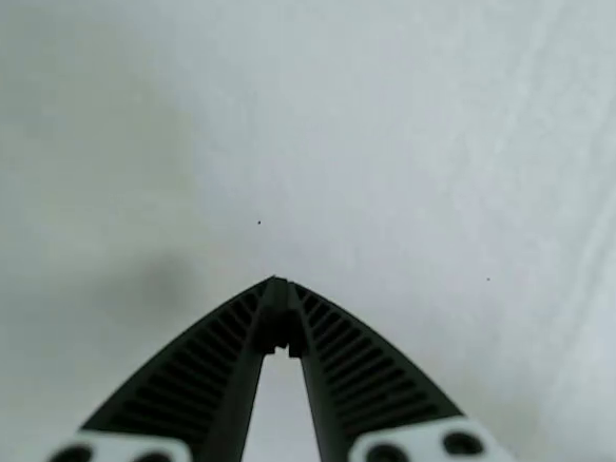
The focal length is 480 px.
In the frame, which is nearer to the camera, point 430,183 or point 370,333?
point 370,333

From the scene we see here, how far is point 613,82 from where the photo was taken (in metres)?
0.144

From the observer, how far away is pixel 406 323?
7.11 inches

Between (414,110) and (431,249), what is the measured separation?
1.95 inches

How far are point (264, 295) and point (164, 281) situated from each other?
0.068m

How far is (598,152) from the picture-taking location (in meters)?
0.153

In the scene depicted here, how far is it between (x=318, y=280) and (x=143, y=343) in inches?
2.89

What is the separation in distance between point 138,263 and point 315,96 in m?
0.087

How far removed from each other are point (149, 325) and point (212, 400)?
0.342 ft

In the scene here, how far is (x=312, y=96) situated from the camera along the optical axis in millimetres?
148

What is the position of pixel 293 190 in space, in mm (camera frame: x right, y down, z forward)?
(-5, -14, 160)

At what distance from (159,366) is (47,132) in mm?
100

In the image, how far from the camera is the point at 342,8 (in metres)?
0.138

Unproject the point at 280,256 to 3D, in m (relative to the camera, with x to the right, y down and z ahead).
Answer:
(-0.010, 0.009, 0.171)

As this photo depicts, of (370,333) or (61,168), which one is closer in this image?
(370,333)

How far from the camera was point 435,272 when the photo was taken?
0.172 metres

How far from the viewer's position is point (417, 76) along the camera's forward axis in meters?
0.145

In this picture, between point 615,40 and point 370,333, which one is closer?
point 370,333

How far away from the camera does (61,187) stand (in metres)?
0.162

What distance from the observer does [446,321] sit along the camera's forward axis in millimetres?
180

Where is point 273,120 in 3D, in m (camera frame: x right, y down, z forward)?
(-0.011, -0.035, 0.151)
